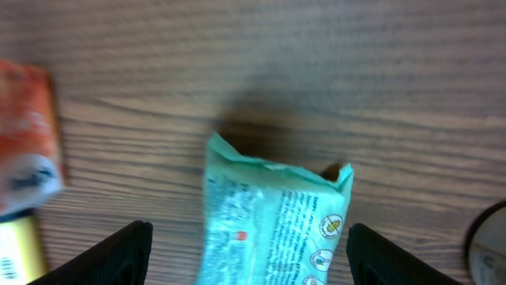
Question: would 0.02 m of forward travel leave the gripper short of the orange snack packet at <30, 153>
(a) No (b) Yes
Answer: (b) Yes

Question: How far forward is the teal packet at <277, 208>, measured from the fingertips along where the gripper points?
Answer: 2.0 cm.

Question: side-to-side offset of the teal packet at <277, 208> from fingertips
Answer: Right 1.2 cm.

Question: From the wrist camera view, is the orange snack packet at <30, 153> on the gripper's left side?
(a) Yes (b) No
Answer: (a) Yes

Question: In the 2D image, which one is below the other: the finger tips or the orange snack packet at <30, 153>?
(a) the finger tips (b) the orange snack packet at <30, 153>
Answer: (a) the finger tips

